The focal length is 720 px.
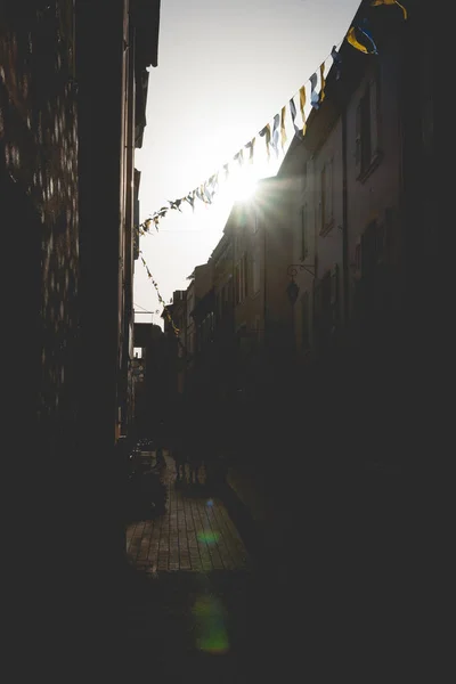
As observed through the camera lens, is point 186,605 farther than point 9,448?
Yes

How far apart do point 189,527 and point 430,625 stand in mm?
6820

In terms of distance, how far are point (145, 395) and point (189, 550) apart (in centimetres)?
4402

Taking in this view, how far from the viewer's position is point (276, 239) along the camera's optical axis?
25.9 m

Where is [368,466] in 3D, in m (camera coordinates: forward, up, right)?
(13.26, -2.29, 2.59)

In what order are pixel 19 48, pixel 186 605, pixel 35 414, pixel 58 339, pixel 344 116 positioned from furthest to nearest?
pixel 344 116, pixel 186 605, pixel 58 339, pixel 35 414, pixel 19 48

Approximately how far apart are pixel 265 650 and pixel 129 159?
12195 mm

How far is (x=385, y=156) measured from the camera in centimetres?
1220

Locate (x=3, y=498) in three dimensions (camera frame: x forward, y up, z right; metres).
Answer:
(2.80, -0.61, -0.87)

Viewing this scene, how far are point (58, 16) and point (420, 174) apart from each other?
7.94 metres

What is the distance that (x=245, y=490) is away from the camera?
1548 centimetres

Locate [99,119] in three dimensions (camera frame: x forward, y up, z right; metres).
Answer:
(8.92, 2.75, -1.58)

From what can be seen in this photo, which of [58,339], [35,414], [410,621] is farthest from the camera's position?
[410,621]

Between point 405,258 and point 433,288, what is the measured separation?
3.81 feet

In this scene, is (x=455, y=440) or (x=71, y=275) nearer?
(x=71, y=275)

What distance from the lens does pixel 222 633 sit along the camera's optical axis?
6301mm

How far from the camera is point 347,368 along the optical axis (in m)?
15.4

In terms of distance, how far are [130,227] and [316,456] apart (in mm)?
7225

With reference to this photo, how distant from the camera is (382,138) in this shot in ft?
40.7

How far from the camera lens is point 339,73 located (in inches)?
327

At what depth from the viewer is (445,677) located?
485 centimetres

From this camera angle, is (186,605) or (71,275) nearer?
(71,275)

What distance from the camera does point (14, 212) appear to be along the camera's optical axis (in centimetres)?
305
